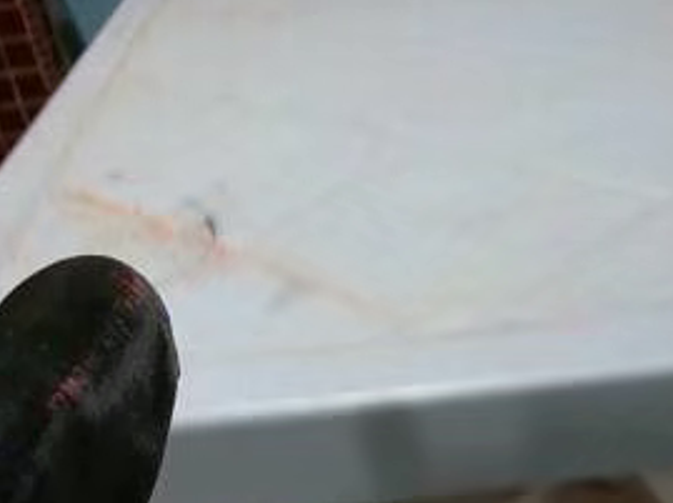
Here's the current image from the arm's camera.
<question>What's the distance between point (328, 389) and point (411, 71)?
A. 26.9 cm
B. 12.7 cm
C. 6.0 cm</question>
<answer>A</answer>
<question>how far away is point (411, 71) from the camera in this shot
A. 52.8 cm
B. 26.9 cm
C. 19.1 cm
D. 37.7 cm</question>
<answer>A</answer>
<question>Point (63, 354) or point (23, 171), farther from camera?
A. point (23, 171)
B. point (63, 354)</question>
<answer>A</answer>
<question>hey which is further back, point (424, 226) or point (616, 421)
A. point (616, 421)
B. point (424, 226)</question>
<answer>B</answer>
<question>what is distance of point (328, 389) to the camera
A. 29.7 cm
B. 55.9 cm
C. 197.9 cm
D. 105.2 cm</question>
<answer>A</answer>
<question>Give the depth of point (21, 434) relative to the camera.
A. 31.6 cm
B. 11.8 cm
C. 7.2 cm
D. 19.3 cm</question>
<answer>C</answer>
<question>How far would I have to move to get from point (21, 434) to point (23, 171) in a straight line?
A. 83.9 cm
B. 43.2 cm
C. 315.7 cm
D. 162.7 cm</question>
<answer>B</answer>
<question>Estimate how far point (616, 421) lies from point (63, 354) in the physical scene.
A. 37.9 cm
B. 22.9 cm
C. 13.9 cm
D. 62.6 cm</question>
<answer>B</answer>
